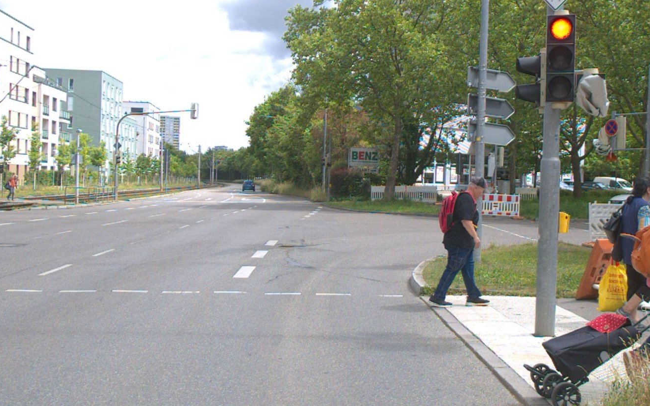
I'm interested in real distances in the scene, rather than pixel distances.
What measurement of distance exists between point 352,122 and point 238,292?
1606 inches

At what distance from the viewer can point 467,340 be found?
25.9ft

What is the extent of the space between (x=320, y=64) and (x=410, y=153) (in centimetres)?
1483

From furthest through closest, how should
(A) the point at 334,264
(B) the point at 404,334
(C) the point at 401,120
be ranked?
1. (C) the point at 401,120
2. (A) the point at 334,264
3. (B) the point at 404,334

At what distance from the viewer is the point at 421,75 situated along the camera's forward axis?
3973 centimetres

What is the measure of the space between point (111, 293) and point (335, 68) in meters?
32.5

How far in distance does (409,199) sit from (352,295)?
3525cm

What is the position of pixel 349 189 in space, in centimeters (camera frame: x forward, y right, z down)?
(5465, 171, -91)

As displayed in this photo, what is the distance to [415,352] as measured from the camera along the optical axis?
7346 mm

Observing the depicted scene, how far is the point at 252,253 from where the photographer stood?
647 inches

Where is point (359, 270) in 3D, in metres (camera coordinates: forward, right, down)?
(13.86, 0.60, 1.11)

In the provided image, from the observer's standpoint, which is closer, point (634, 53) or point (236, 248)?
point (236, 248)

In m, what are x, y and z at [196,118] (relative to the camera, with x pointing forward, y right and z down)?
(52.81, -8.54, -5.35)

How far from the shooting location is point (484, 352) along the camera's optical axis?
7222 millimetres

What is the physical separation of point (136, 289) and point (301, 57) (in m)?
35.5

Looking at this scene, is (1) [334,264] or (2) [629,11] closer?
(1) [334,264]

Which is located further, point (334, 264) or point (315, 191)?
point (315, 191)

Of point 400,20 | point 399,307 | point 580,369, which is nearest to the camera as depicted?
point 580,369

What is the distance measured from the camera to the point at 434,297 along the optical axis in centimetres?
989

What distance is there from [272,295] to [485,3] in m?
6.47

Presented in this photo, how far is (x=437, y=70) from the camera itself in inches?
1542

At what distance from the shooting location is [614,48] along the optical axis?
33504 mm

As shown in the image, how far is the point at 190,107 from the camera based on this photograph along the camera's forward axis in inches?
2084
